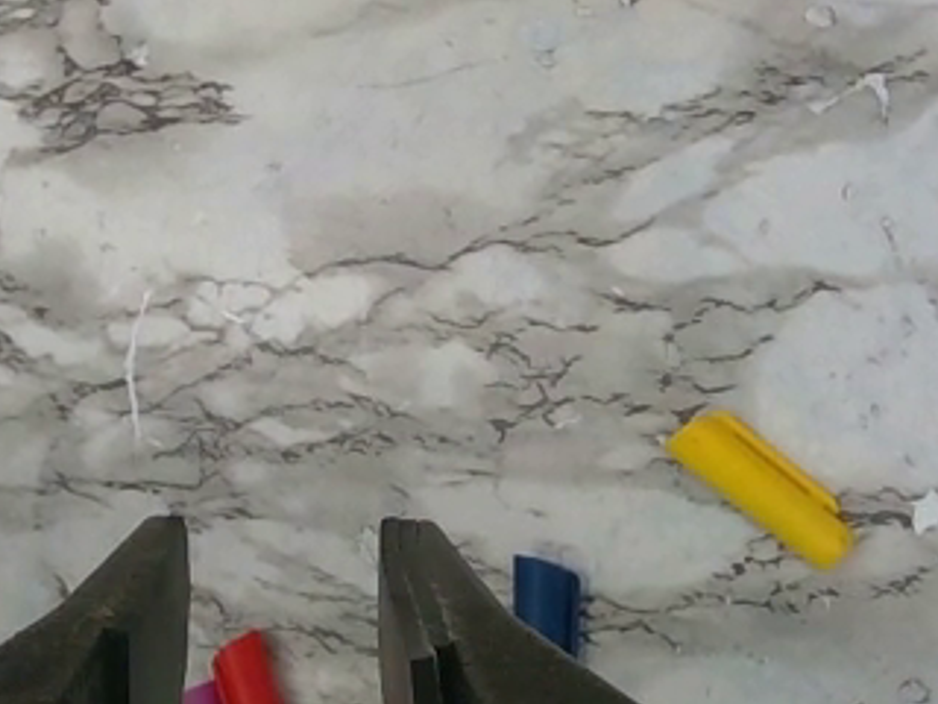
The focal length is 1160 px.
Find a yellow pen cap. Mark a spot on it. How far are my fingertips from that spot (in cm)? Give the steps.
Where the fingertips would meet: at (283, 540), depth: about 14.9 cm
Yellow pen cap: at (719, 444), depth: about 24.3 cm
Ahead = object depth - fingertip depth = 24.3 - 14.9 = 9.4 cm
Right of the fingertips: about 8.7 cm
Down from the fingertips: about -0.9 cm
Total distance = sqrt(ahead^2 + right^2 + down^2) = sqrt(9.4^2 + 8.7^2 + (-0.9)^2) = 12.8 cm
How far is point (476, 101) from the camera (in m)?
0.277
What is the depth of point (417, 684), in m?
0.094
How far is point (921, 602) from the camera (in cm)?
23.6
